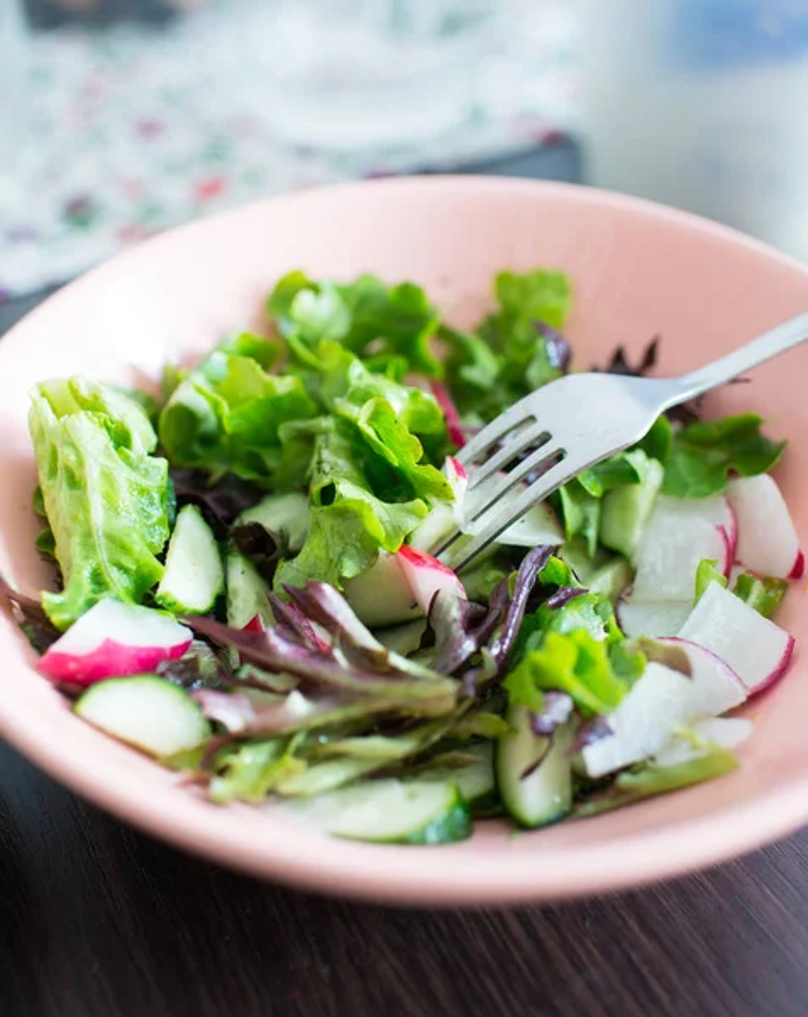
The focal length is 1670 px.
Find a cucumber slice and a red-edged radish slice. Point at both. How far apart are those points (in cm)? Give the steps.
Cucumber slice: pixel (393, 812), depth ≈ 38.7 cm
Red-edged radish slice: pixel (664, 709), depth ≈ 41.2 cm
Offset across the image ≈ 7.0 cm
Depth offset = 41.2 - 38.7 = 2.5 cm
Straight-line distance = sqrt(offset across the image^2 + depth offset^2) = sqrt(7.0^2 + 2.5^2) = 7.4 cm
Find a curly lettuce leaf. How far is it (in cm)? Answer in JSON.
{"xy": [99, 497], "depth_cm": 44.6}
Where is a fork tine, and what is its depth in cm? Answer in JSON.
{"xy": [509, 514], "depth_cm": 46.4}
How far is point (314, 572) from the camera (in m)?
0.451
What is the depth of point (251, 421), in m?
0.501
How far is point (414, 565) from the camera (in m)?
0.445
